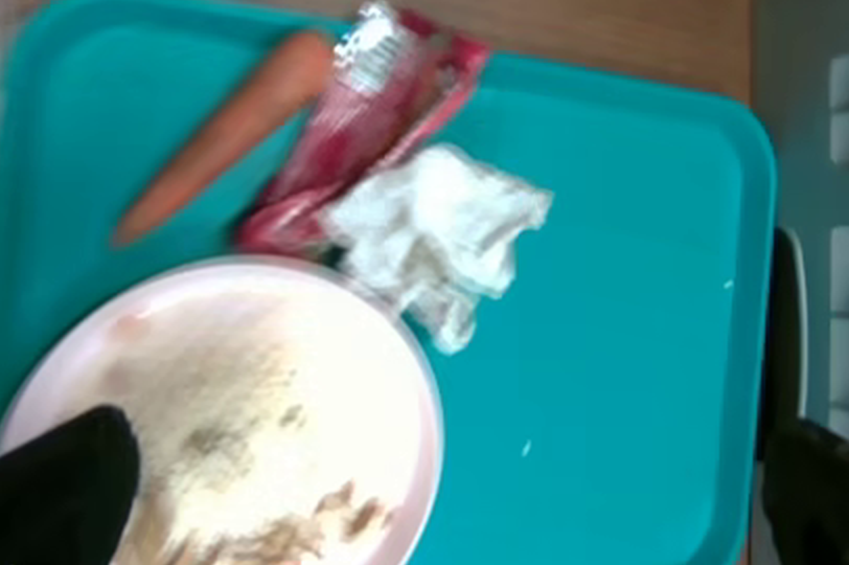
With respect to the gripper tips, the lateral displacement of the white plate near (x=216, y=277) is ten centimetres to the left.
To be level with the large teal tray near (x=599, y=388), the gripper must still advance twenty-three centimetres.
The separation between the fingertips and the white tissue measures twenty-one centimetres.
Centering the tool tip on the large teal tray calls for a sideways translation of eight centimetres to the right.
